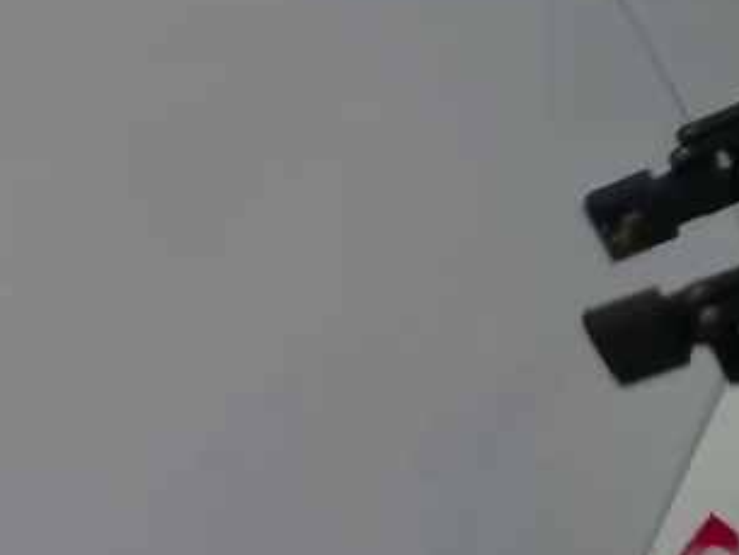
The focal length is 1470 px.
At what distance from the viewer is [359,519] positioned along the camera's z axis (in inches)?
19.01

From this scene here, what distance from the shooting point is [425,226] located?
52.4 centimetres

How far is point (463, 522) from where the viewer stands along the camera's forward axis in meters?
0.524

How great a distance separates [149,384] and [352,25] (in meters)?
0.155

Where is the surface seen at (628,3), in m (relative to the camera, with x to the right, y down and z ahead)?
(0.110, -0.117, 0.642)

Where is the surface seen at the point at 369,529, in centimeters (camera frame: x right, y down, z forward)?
(0.0, 8.3, 48.6)

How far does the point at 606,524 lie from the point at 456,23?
20.6 centimetres

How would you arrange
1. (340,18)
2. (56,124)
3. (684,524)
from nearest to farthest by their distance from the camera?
(56,124) → (340,18) → (684,524)

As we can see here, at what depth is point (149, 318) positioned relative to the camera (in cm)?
42.4

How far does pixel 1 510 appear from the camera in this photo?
0.380 metres

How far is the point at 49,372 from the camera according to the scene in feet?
1.300

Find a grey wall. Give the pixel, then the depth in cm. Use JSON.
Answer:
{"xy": [134, 180], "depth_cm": 42.5}

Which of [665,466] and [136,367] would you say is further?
[665,466]

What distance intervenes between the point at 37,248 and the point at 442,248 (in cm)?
17.7

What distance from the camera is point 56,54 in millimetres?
408

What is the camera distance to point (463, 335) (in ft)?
1.753

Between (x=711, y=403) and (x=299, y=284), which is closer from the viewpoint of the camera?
(x=299, y=284)

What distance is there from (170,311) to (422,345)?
11.6 centimetres
